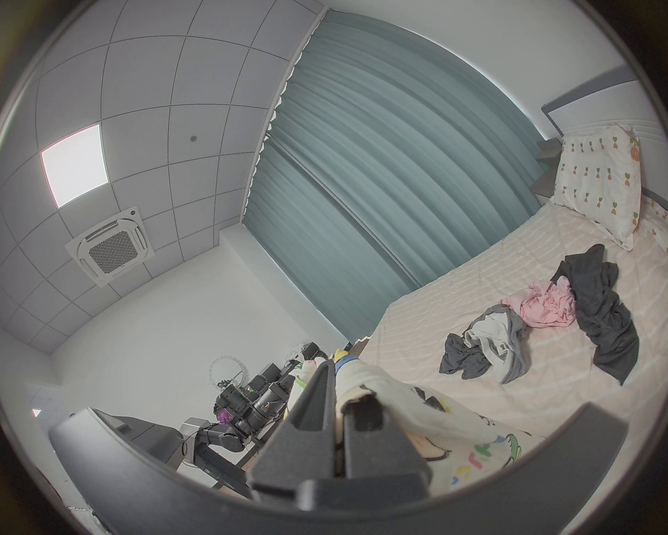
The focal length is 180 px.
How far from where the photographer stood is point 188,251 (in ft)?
8.09

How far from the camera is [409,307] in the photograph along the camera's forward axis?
1.40 m

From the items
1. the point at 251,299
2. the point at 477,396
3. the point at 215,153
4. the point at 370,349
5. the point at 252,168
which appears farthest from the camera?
the point at 251,299

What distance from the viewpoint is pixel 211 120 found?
4.134 ft

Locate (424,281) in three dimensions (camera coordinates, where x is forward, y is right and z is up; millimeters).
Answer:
(1678, 910, -140)

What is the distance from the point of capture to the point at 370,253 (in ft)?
6.17

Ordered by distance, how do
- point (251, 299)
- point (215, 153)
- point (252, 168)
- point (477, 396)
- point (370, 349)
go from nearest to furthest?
1. point (477, 396)
2. point (370, 349)
3. point (215, 153)
4. point (252, 168)
5. point (251, 299)

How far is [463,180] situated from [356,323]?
2.14 meters

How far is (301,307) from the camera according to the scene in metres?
2.80

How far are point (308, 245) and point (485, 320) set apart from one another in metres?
2.09

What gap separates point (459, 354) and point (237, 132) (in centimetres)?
265.5

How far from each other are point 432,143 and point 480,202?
58.5 centimetres

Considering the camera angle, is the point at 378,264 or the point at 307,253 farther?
the point at 307,253

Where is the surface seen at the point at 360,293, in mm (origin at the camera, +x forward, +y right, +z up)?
(2211, 334, -317)

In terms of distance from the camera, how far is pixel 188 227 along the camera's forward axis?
83.55 inches

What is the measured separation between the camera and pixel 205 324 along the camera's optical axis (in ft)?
7.35

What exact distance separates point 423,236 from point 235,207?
277.9cm

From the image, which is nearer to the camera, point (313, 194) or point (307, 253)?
point (313, 194)

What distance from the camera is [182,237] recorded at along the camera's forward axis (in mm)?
2140

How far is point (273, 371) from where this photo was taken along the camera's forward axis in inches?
83.18

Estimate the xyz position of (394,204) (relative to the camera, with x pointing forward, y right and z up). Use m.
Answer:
(1.518, 0.543, 0.562)

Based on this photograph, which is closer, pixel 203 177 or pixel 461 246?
pixel 461 246

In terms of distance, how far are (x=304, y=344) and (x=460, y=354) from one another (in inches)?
99.70
